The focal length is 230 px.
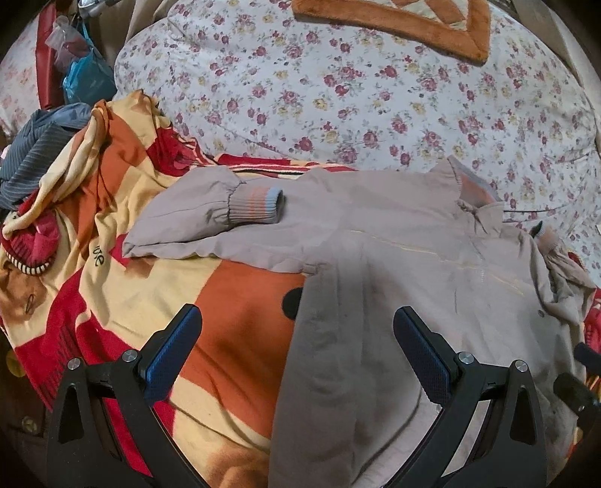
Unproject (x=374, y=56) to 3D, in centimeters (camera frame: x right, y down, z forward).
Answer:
(14.0, -34.7, 30.2)

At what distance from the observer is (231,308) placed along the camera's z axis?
199mm

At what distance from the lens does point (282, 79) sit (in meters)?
0.356

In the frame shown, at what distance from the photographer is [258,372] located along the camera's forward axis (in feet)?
0.531

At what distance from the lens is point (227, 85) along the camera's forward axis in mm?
372

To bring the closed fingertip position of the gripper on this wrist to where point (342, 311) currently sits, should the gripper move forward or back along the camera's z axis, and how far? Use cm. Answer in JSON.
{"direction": "forward", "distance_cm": 5.0}

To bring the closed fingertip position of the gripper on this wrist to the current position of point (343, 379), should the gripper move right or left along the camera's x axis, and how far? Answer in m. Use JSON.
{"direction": "right", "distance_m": 0.032}

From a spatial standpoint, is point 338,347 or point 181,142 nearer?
point 338,347

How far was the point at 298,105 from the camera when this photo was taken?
1.187ft

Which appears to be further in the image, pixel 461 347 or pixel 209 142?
pixel 209 142

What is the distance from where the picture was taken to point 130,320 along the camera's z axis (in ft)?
0.543

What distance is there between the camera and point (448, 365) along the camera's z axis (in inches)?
2.38

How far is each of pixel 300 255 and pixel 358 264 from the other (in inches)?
2.25

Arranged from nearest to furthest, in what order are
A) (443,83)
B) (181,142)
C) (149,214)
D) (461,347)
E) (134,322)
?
(461,347), (134,322), (149,214), (443,83), (181,142)

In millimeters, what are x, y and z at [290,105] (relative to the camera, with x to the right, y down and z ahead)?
(-15, -253, 364)

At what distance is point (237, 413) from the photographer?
0.139m

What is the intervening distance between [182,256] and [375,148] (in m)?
0.339

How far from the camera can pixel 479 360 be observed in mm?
135

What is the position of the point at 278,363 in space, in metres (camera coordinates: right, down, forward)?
(-0.016, 0.094, 0.168)

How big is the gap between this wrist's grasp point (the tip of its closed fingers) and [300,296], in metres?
0.080

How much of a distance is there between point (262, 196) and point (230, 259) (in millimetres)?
73

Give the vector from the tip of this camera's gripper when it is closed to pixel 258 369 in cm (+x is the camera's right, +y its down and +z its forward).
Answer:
(-3.1, 6.3, 3.3)

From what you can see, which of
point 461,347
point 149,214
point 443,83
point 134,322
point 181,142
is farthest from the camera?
point 181,142

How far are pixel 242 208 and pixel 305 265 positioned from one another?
8.5 cm

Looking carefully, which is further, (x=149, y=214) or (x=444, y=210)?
(x=444, y=210)

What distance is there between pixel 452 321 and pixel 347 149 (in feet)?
1.031

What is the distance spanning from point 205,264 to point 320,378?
6.27 inches
